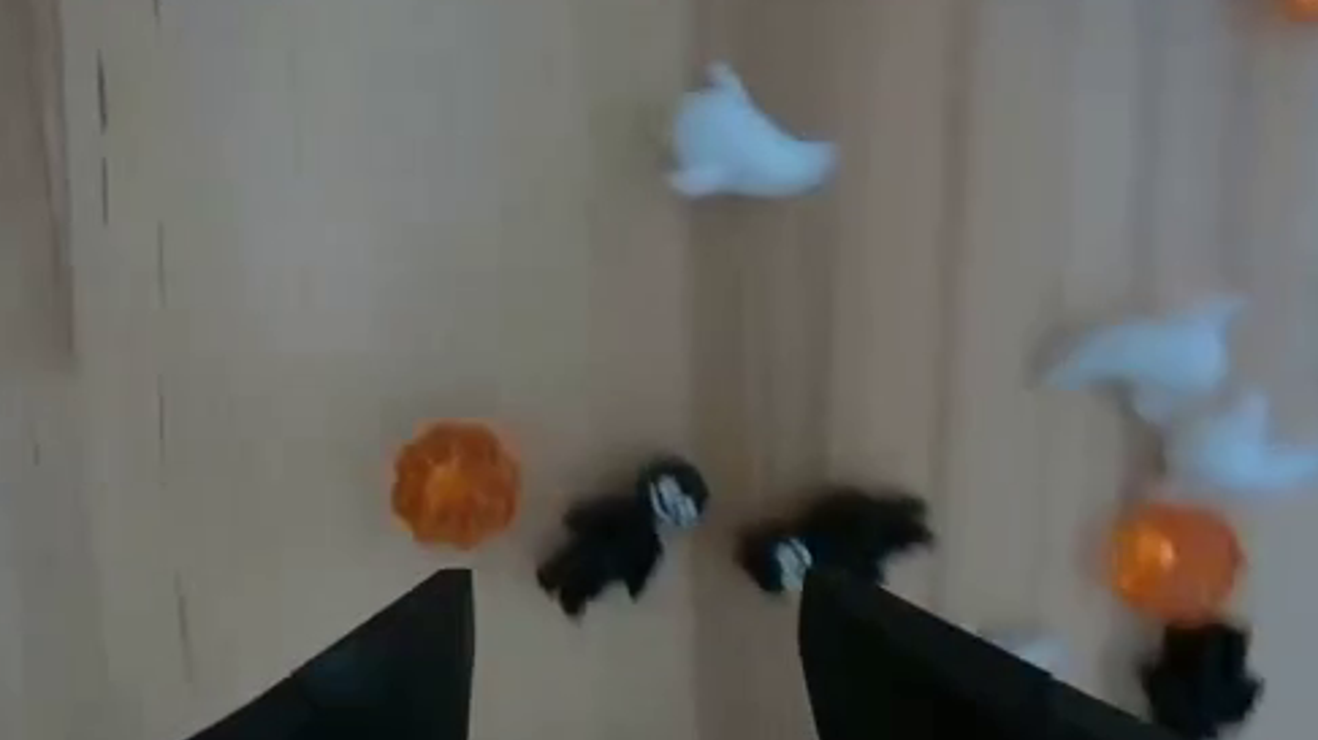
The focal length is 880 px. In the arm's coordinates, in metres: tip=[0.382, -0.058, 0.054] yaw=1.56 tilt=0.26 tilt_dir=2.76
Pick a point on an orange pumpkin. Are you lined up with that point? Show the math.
Orange pumpkin: at (456, 483)
Where the gripper would land: (584, 525)
Offset right in the picture ≈ -0.023 m
Offset up in the picture ≈ 0.008 m
Picture right, in the arm's axes = (cos(yaw), sin(yaw)) = (cos(1.56), sin(1.56)) = (0.011, 1.000)
Picture up, in the arm's axes = (-sin(yaw), cos(yaw)) = (-1.000, 0.011)
Move = offset right · picture right + offset up · picture up = -0.023 · (0.011, 1.000) + 0.008 · (-1.000, 0.011) = (-0.008, -0.023) m
Target = tip + move = (0.382, -0.058) + (-0.008, -0.023) = (0.374, -0.081) m
Distance to move = √((-0.008)² + (-0.023)²) = 0.024 m
Lined up (within 0.02 m)? 0.024 ≥ 0.02, so no
